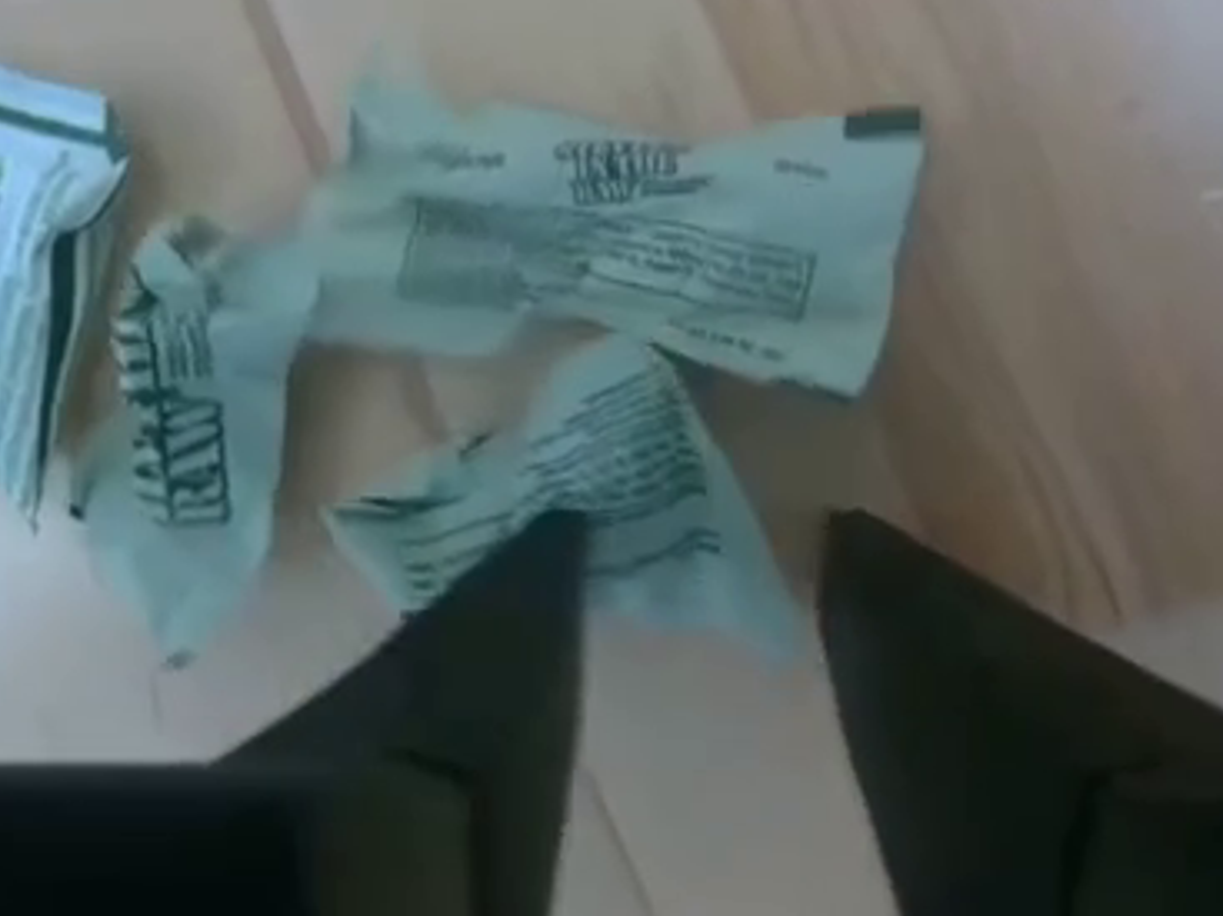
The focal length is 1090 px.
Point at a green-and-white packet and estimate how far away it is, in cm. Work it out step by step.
Pixel: (501, 211)
Endpoints: (310, 197), (894, 254)
Span in the image = √((894 - 310)² + (254 - 197)²) = 587 px
Actual span ≈ 6.0 cm
Depth = focal length · actual span / span in the image = 1090 · 6.0 / 587 = 11.1 cm
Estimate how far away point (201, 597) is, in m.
0.118
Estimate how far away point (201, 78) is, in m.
0.122
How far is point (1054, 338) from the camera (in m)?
0.100
